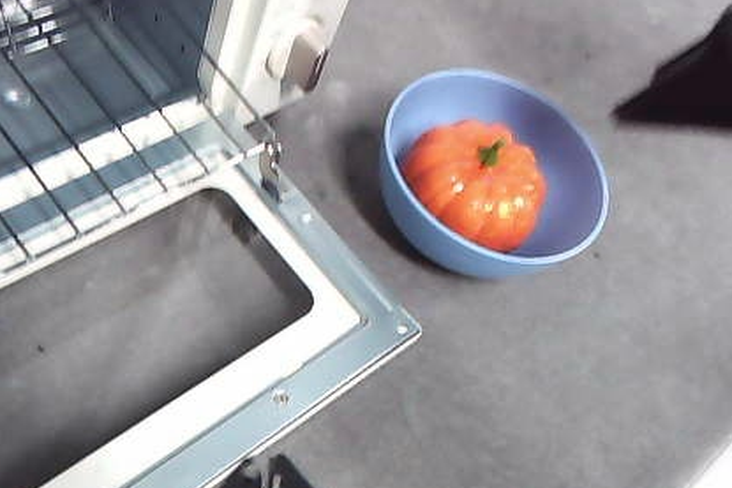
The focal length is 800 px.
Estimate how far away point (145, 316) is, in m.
0.416
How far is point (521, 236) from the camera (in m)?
0.458
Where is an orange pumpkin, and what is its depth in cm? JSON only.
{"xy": [477, 178], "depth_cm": 44.3}
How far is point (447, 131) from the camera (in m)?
0.463
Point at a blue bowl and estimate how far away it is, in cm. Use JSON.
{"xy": [450, 96], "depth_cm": 49.4}
